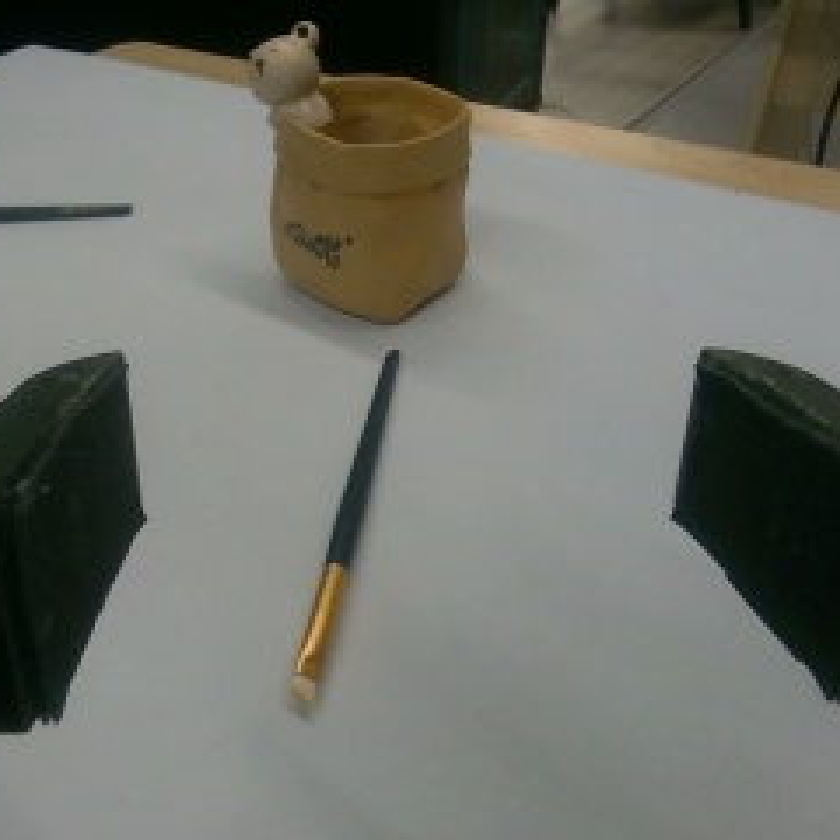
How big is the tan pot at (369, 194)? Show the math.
Actual span ≈ 10.1 cm
Edge pixels: (362, 315), (376, 77)
Span in the image = sqrt((376 - 362)^2 + (315 - 77)^2) = 238 px
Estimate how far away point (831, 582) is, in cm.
7.8
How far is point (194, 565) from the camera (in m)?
0.229
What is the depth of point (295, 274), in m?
0.327
